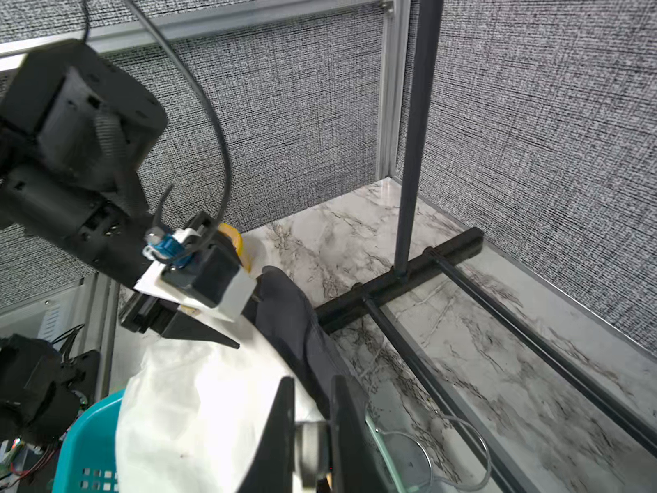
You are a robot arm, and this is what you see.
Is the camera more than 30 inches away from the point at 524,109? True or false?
false
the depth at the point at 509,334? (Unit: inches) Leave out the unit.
17.7
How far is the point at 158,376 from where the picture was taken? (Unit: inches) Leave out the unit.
10.2
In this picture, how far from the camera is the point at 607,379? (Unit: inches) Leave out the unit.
15.7
